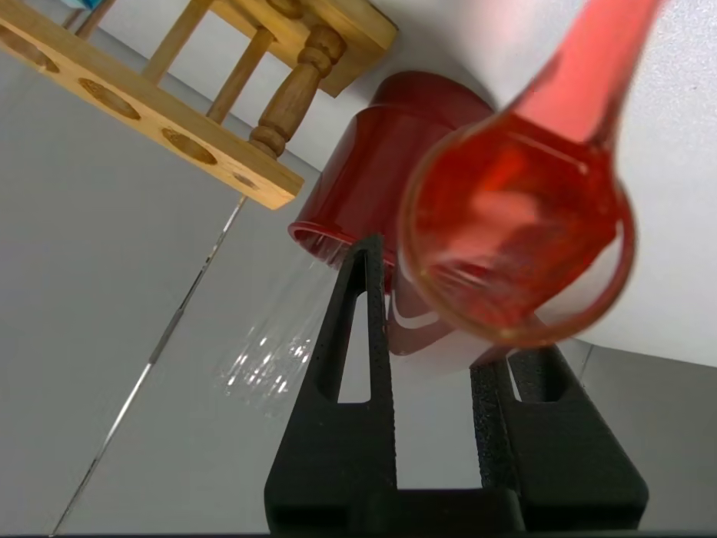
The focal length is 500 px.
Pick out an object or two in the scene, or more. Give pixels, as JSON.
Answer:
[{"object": "red tube", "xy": [517, 225]}]

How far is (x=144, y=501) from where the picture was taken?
1.250 ft

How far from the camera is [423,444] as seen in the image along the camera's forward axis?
0.478 meters

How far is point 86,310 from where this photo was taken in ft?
1.181

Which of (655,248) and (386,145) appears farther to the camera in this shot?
(655,248)

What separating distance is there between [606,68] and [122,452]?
39.0cm

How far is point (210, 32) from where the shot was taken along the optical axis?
0.944ft

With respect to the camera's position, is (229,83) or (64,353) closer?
(229,83)

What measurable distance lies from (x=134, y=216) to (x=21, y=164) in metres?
0.076

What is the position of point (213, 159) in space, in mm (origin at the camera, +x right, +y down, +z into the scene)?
(-56, -42, 194)

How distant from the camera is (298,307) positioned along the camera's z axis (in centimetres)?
42.1

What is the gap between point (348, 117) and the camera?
11.91 inches

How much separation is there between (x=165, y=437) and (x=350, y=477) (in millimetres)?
361

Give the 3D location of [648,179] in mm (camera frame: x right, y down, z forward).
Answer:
(133, -41, 219)

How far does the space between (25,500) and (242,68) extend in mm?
333

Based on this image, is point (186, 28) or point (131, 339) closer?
point (186, 28)

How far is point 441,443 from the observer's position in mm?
486

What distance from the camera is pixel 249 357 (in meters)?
0.406
